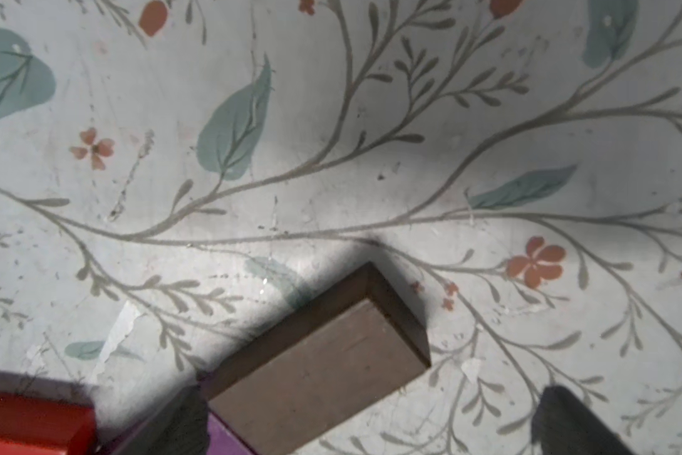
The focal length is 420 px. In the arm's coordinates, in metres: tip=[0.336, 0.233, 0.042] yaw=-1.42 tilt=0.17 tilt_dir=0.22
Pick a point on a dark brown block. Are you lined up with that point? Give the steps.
Dark brown block: pixel (349, 346)
Going straight down, the gripper lands at: (383, 348)
Error right in the image ≈ -0.009 m
Error up in the image ≈ 0.000 m
Image right, in the arm's axes = (cos(yaw), sin(yaw)) = (cos(-1.42), sin(-1.42)) = (0.150, -0.989)
Image up, in the arm's axes = (-sin(yaw), cos(yaw)) = (0.989, 0.150)
Move = error right × image right + error up × image up = -0.009 × (0.150, -0.989) + 0.000 × (0.989, 0.150) = (-0.001, 0.009) m
New position = tip + move = (0.336, 0.233) + (-0.001, 0.009) = (0.335, 0.242) m
Length of the move = √((-0.001)² + 0.009²) = 0.009 m
Lined up (within 0.02 m)? 0.009 < 0.02, so yes
